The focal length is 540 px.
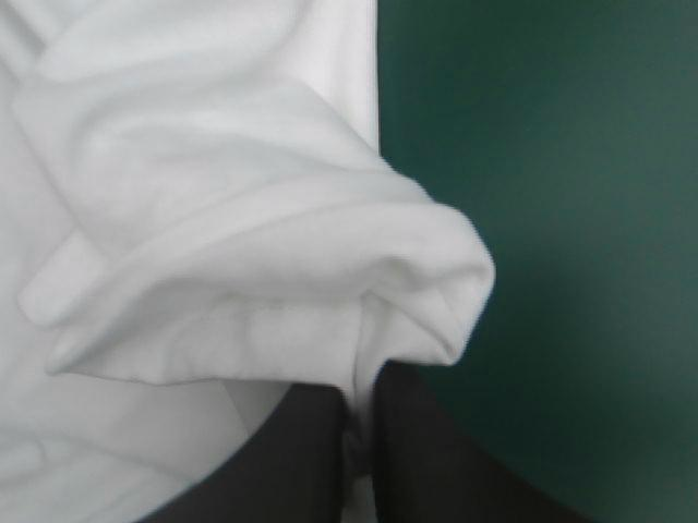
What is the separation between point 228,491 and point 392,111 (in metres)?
0.114

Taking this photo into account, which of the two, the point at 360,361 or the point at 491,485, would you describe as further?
the point at 360,361

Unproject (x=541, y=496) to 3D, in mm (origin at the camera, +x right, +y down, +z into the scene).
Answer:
(23, 31, 64)

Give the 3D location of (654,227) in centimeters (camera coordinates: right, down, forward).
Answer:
(7.4, -0.2, 13.1)

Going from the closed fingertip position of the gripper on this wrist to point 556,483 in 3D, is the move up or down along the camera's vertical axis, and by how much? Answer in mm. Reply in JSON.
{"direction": "down", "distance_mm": 30}

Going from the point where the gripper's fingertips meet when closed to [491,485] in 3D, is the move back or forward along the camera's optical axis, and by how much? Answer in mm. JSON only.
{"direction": "back", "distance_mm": 56}

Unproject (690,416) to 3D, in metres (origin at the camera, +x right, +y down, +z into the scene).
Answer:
(0.081, 0.042, 0.127)

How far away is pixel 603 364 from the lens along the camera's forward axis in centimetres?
13.5

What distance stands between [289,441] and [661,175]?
109 millimetres

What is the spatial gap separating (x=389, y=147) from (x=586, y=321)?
0.070 meters

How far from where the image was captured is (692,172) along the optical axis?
129mm

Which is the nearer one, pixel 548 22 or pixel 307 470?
pixel 307 470

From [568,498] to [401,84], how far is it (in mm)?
117

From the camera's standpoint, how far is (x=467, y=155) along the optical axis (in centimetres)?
14.7

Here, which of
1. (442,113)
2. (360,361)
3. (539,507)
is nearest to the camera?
(539,507)

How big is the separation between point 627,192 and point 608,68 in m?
0.032

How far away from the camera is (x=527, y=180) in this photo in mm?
142

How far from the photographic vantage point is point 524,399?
0.460 ft

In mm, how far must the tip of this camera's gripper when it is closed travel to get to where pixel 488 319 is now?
43

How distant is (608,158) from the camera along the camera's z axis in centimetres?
13.5

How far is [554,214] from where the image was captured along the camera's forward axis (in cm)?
13.9

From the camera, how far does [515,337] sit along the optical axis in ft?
0.465

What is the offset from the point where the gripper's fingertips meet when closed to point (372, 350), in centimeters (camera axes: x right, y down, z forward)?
(0.4, -0.9, -1.3)

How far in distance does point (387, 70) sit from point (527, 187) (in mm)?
52

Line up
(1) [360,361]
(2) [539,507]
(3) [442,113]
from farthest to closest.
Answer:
1. (3) [442,113]
2. (1) [360,361]
3. (2) [539,507]

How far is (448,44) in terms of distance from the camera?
150 millimetres
